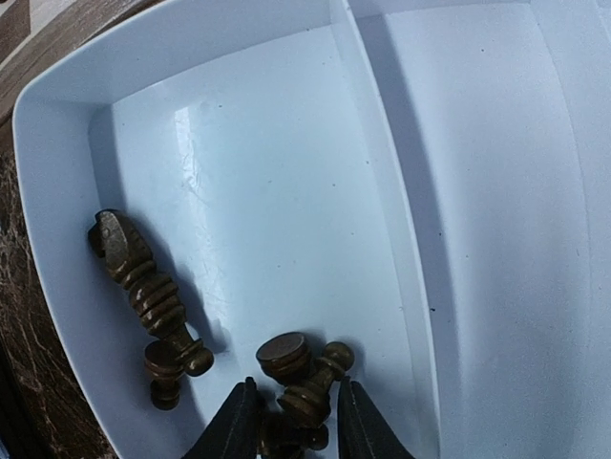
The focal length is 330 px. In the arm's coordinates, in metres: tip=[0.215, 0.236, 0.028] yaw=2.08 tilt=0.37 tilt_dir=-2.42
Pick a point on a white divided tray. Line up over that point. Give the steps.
White divided tray: pixel (263, 134)
Going straight down, the gripper lands at: (298, 396)
Offset right in the picture ≈ -0.011 m
Offset up in the picture ≈ 0.082 m
Picture right, in the arm's axes = (cos(yaw), sin(yaw)) = (cos(2.08), sin(2.08)) = (-0.487, 0.873)
Picture up, in the arm's axes = (-sin(yaw), cos(yaw)) = (-0.873, -0.487)
Move = offset right × picture right + offset up × picture up = -0.011 × (-0.487, 0.873) + 0.082 × (-0.873, -0.487) = (-0.066, -0.050) m
Target = tip + move = (0.215, 0.236) + (-0.066, -0.050) = (0.149, 0.186) m
Distance to move = √((-0.066)² + (-0.050)²) = 0.083 m
Already lined up (within 0.02 m)? 0.083 ≥ 0.02, so no
